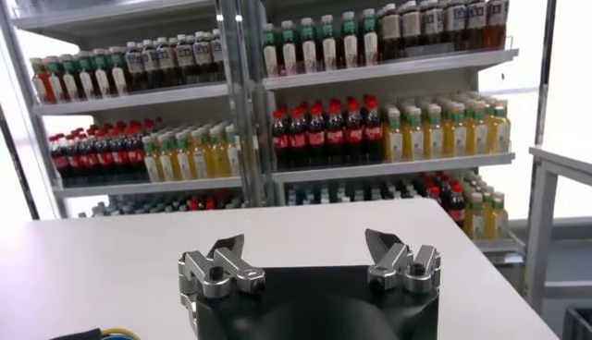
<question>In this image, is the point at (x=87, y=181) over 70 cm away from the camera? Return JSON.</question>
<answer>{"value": true}</answer>
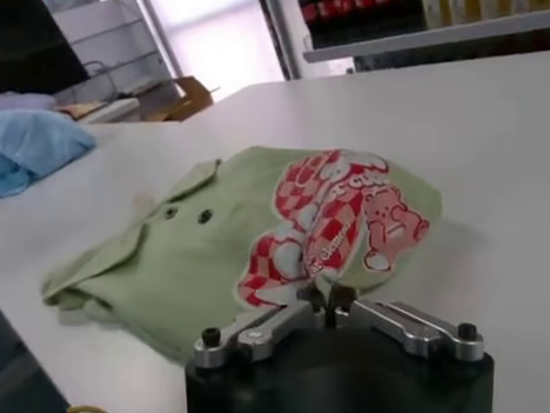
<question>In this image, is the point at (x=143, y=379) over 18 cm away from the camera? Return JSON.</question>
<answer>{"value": true}</answer>
